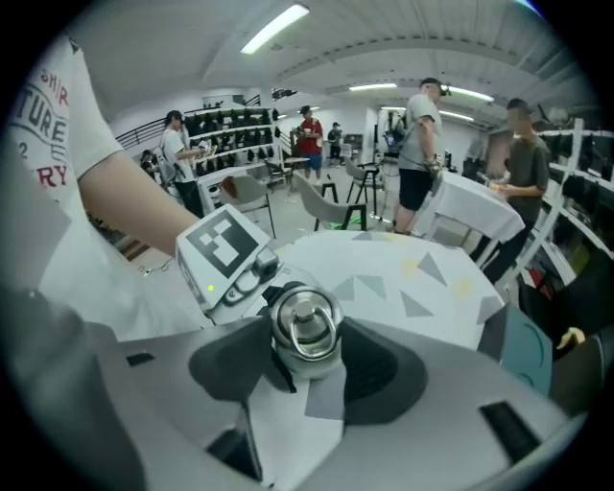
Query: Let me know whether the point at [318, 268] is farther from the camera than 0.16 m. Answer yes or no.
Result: yes
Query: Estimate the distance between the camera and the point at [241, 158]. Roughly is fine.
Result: 2.6 m
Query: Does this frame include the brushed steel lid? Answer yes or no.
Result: yes
